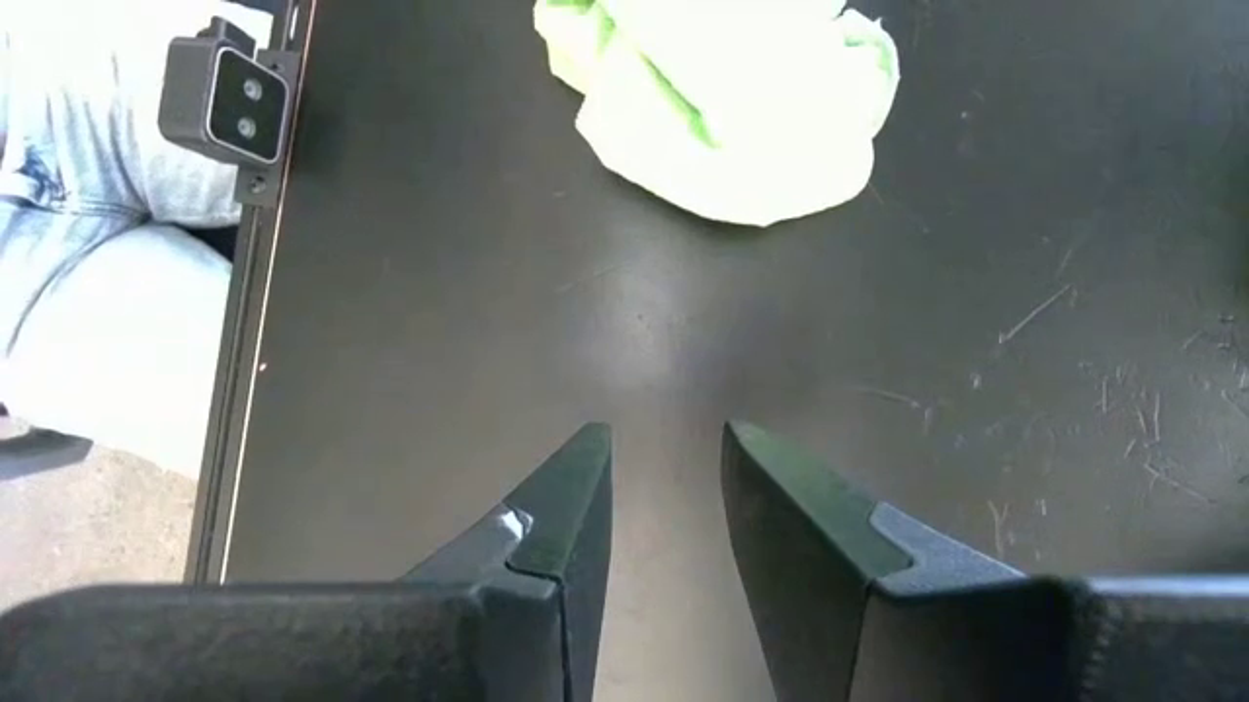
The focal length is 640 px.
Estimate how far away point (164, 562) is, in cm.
114.3
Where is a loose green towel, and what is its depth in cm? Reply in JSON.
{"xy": [723, 98], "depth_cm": 24.2}
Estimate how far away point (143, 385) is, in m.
0.52
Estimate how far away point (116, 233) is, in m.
0.55
